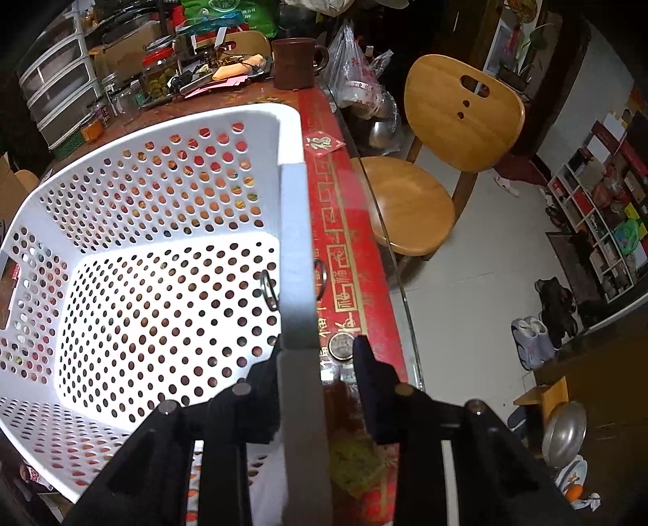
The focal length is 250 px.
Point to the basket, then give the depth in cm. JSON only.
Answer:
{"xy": [162, 283], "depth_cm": 19.0}

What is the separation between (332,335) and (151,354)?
0.152 meters

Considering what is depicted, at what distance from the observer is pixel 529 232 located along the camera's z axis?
1317 millimetres

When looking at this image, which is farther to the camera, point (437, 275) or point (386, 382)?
point (437, 275)

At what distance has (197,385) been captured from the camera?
15.6 centimetres

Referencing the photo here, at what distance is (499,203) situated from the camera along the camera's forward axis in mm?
1407

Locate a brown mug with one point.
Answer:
[294,62]

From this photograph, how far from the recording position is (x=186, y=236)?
208 millimetres

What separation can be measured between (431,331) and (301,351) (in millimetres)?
1054

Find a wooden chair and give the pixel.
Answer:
[438,162]

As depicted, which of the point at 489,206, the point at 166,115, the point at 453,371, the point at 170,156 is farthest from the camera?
the point at 489,206

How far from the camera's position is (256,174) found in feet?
0.549

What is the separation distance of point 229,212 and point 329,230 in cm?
9.5

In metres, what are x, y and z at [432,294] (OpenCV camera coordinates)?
(0.506, 0.077, 1.055)

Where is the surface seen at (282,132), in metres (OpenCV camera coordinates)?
(-0.019, -0.070, 0.104)

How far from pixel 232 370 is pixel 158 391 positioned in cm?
7.0

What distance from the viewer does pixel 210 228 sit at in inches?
8.30

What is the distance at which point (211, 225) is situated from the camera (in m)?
0.203

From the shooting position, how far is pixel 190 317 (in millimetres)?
178

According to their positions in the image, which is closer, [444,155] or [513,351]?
[444,155]
